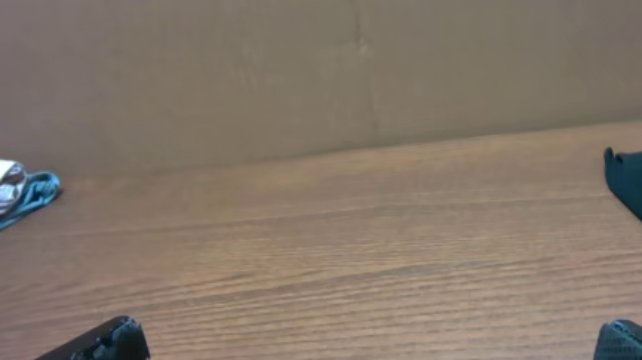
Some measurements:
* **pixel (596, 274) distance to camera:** 34 cm
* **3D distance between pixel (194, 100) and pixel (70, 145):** 23 cm
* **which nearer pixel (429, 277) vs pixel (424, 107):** pixel (429, 277)
